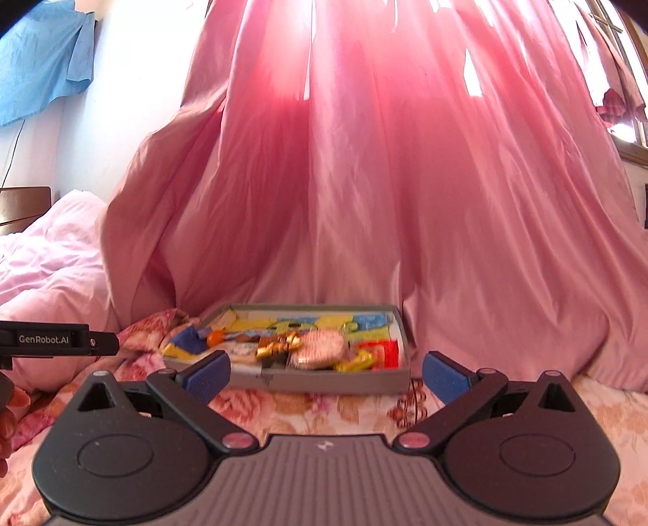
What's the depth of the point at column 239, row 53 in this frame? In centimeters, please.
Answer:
45.1 centimeters.
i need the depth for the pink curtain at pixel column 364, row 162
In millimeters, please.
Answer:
497 millimeters.
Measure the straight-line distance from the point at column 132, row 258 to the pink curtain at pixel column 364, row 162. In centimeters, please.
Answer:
45.1 centimeters.
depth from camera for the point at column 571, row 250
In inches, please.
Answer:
16.0 inches.
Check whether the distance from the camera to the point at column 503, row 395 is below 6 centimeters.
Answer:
No.
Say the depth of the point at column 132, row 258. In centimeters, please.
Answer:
46.2 centimeters.
